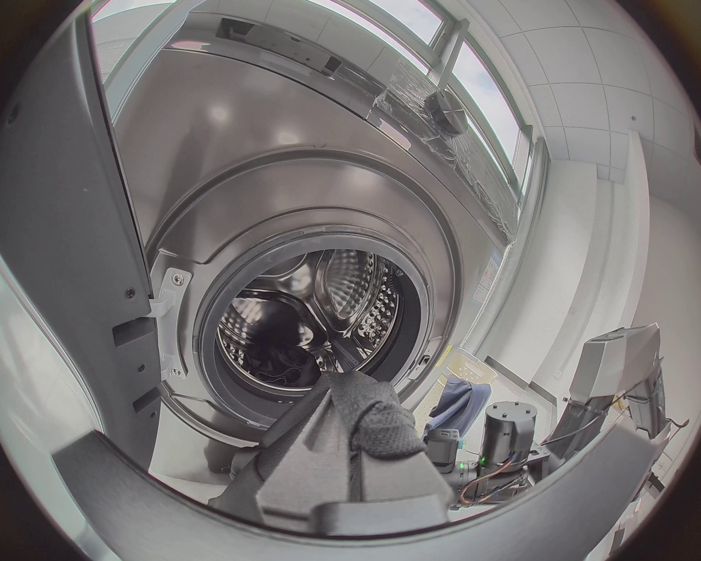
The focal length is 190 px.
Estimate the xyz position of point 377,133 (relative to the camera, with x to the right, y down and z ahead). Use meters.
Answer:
(0.025, -0.135, 0.147)

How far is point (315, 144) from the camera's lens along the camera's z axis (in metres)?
0.13

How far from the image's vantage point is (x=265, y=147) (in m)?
0.12

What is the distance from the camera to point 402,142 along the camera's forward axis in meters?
0.16

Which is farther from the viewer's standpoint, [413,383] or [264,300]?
[264,300]

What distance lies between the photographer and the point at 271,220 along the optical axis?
0.15m

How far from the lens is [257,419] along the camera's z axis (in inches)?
8.57

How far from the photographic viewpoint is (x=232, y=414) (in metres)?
0.20

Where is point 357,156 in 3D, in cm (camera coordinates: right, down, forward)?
(0.6, -11.1, 15.3)

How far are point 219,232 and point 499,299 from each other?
2.39 m

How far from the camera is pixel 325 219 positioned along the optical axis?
0.559 feet

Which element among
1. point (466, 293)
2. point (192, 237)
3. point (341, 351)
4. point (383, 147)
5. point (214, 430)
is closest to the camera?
point (192, 237)

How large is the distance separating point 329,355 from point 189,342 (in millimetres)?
463

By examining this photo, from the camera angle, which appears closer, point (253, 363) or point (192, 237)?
point (192, 237)

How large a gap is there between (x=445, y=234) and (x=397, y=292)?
0.395ft

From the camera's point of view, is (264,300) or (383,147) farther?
(264,300)

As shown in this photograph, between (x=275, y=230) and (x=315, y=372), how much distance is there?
365mm

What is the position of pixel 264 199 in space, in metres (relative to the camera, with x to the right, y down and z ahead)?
(-0.072, -0.067, 0.144)

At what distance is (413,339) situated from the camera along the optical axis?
0.29m

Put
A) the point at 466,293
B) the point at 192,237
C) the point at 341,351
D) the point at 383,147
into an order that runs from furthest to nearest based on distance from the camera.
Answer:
the point at 341,351, the point at 466,293, the point at 383,147, the point at 192,237

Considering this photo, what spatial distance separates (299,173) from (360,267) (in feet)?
1.37

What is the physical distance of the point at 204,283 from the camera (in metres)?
0.14

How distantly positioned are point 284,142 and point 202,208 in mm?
83
